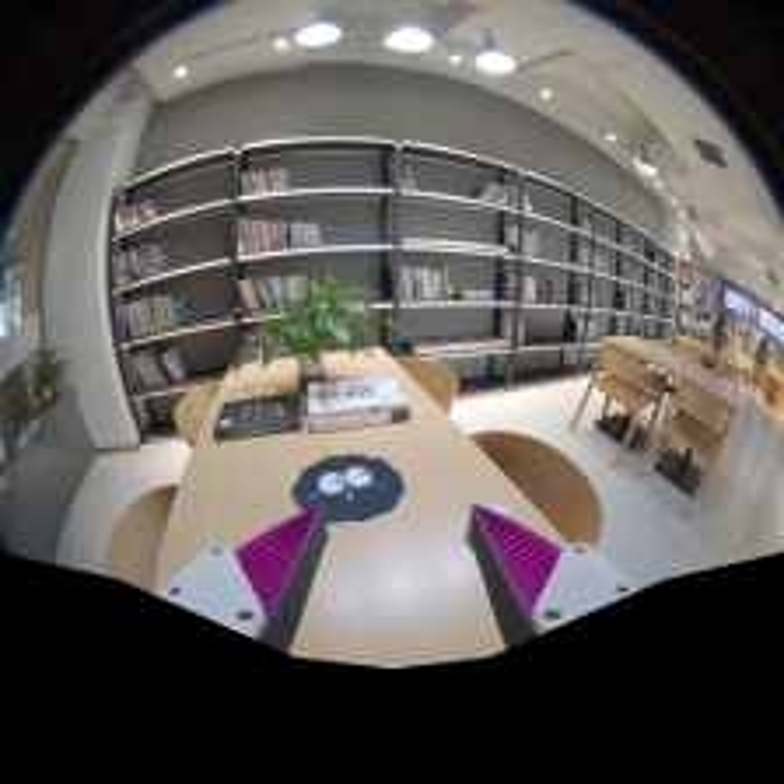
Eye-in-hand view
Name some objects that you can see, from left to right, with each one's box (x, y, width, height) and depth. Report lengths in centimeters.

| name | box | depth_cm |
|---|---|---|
| metal bookshelf | [108, 136, 571, 288] | 283.0 |
| wooden chair | [175, 385, 45, 59] | 101.2 |
| black book | [214, 392, 87, 49] | 78.5 |
| green potted plant | [234, 276, 165, 109] | 80.2 |
| dark blue round placemat | [290, 455, 116, 67] | 57.8 |
| white book | [308, 374, 102, 50] | 81.6 |
| wooden chair | [399, 357, 59, 56] | 126.6 |
| wooden chair | [472, 430, 130, 116] | 70.2 |
| wooden chair | [570, 343, 98, 126] | 181.0 |

